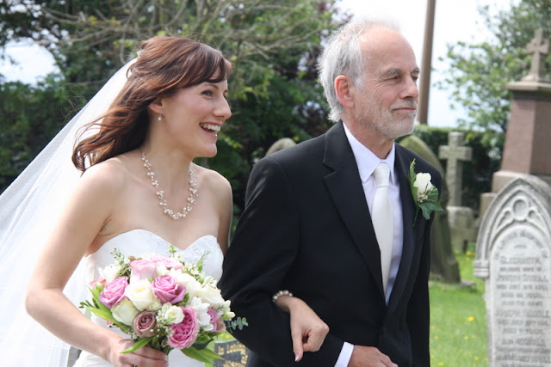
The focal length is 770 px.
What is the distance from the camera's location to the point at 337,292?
126 inches

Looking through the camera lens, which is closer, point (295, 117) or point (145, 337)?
point (145, 337)

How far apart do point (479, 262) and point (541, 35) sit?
31.9ft

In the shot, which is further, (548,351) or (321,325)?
(548,351)

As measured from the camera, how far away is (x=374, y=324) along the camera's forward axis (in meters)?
3.27

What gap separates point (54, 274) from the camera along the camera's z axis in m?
2.99

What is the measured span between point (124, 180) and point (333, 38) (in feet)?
3.81

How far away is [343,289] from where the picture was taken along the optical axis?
3.20 meters

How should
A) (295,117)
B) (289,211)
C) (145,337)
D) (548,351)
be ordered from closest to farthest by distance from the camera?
(145,337), (289,211), (548,351), (295,117)

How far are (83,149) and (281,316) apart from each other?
48.8 inches

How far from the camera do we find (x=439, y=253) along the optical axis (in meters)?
12.0

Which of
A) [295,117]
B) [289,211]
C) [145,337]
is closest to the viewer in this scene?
[145,337]

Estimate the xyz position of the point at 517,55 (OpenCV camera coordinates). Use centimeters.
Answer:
(687, -364, 2175)

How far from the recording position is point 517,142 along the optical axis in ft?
51.9

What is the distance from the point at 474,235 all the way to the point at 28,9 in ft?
34.3

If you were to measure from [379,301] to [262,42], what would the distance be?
32.8ft

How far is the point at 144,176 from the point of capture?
11.3 ft

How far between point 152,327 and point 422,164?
1669mm

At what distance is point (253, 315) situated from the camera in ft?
10.3

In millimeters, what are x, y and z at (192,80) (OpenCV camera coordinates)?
(-360, -448, 3326)

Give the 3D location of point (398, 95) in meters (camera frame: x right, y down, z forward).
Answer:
(0.52, -0.38, 3.28)

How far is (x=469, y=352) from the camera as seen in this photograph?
331 inches

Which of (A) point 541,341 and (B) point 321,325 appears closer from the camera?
(B) point 321,325
